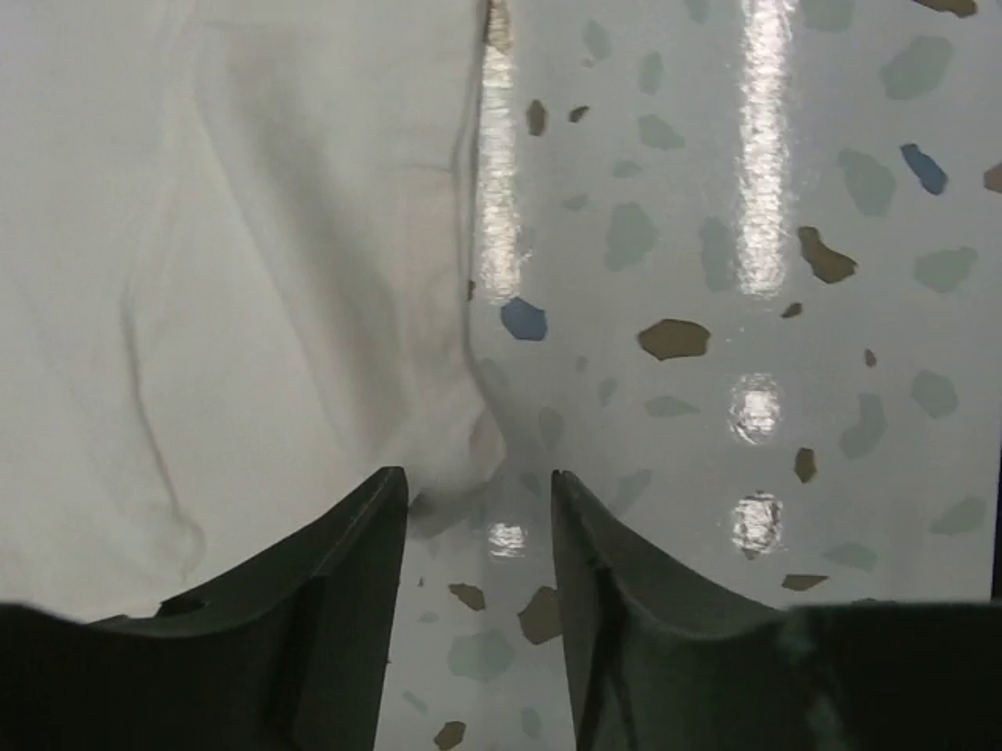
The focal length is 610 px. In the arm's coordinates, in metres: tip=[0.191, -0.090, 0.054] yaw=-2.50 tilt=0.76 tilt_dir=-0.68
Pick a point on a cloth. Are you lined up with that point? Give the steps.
Cloth: at (235, 179)
Where the gripper would land if lowered straight down: (517, 440)
Offset right in the picture ≈ -0.096 m
Offset up in the picture ≈ 0.084 m
Picture right, in the arm's axes = (cos(yaw), sin(yaw)) = (cos(-2.50), sin(-2.50)) = (-0.801, -0.598)
Picture up, in the arm's axes = (-sin(yaw), cos(yaw)) = (0.598, -0.801)
Move = offset right × picture right + offset up × picture up = -0.096 × (-0.801, -0.598) + 0.084 × (0.598, -0.801) = (0.127, -0.010) m
Goal = tip + move = (0.191, -0.090) + (0.127, -0.010) = (0.318, -0.100) m
Distance to move = √(0.127² + (-0.010)²) = 0.127 m
Lined up (within 0.02 m)? 0.127 ≥ 0.02, so no
